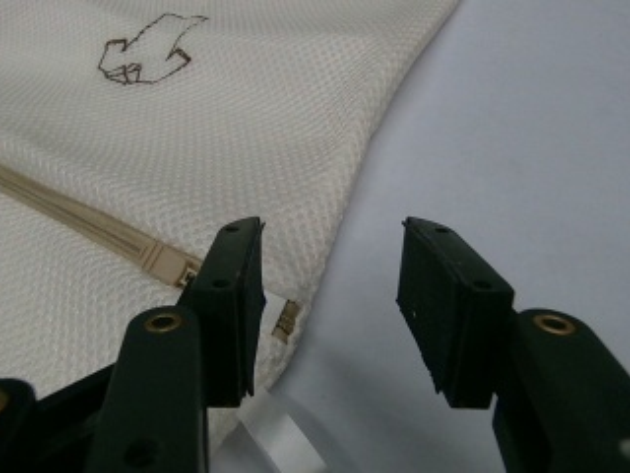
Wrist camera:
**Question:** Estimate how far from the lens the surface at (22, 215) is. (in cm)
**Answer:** 17.7

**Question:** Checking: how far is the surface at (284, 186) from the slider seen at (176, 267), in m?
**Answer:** 0.053

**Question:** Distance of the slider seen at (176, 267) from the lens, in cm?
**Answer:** 15.2

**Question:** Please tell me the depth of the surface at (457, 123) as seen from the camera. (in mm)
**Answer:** 187

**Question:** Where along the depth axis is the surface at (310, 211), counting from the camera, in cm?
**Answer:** 16.1

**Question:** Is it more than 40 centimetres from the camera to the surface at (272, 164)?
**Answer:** no

